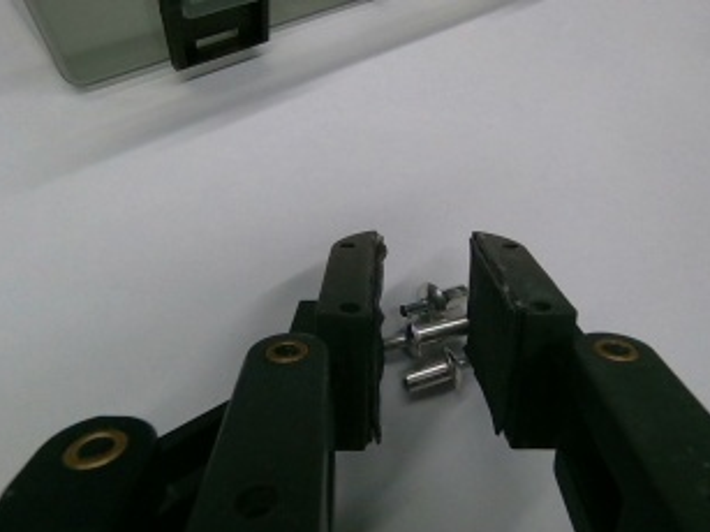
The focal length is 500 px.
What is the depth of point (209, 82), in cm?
13.6
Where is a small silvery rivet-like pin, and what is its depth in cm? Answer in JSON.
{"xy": [438, 375], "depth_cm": 10.6}
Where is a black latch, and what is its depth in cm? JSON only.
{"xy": [213, 28], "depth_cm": 12.5}
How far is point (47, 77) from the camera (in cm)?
12.7
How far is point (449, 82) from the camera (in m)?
0.154
